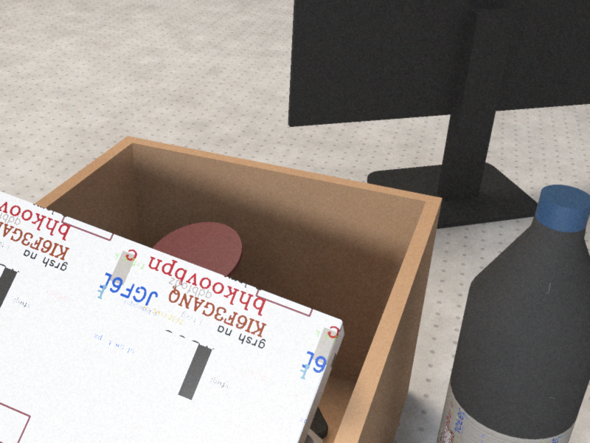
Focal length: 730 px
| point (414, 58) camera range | 94.9 cm. |
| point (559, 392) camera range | 45.2 cm. |
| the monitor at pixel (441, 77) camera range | 97.6 cm. |
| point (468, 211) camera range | 103.1 cm. |
